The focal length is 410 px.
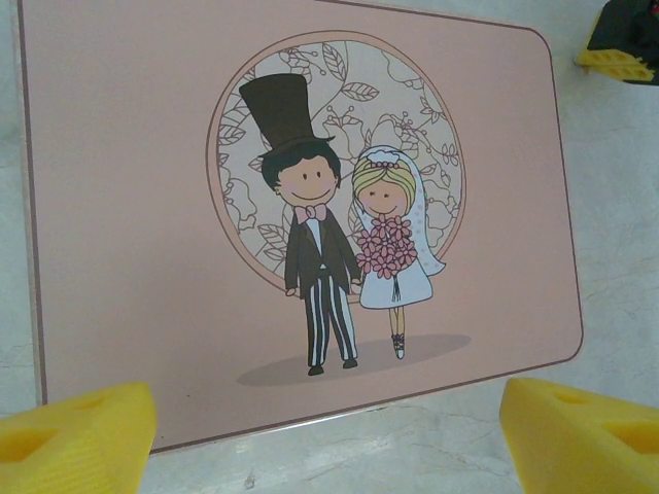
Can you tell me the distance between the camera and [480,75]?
19.6 centimetres

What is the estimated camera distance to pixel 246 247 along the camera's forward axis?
0.508 ft

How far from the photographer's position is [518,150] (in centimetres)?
20.1

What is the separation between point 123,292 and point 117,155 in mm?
48

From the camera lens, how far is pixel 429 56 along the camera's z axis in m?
0.187

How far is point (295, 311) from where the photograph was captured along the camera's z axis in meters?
0.159

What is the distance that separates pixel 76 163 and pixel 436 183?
0.144 metres

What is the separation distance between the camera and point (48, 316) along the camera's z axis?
131mm

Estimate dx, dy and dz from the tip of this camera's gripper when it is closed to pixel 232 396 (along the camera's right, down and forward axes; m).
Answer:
(-0.035, 0.020, 0.056)

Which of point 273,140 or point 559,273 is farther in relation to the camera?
point 559,273

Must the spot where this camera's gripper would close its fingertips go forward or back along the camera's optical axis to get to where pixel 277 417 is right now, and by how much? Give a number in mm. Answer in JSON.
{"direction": "forward", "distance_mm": 61}

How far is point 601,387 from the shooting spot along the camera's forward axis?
0.323m

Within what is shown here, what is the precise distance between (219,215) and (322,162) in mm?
47

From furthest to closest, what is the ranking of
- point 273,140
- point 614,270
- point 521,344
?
1. point 614,270
2. point 521,344
3. point 273,140

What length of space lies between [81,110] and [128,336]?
80mm

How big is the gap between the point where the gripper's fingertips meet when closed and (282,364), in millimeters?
66

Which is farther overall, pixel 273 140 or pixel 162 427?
pixel 273 140

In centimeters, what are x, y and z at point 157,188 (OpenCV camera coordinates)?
(-6.0, -2.2, 14.6)

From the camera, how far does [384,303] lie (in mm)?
172

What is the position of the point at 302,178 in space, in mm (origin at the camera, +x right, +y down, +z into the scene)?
(-9, -28, 164)

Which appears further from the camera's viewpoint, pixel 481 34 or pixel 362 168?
pixel 481 34

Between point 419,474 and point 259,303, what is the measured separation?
7.50 inches

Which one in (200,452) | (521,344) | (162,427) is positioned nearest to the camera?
(162,427)

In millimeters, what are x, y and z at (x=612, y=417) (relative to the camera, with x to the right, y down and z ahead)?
(51, 30, 70)

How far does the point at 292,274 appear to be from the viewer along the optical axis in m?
0.160

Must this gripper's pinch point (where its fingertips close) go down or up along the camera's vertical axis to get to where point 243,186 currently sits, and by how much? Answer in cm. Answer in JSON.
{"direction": "up", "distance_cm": 5.9}

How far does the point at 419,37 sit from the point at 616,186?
10.44 inches
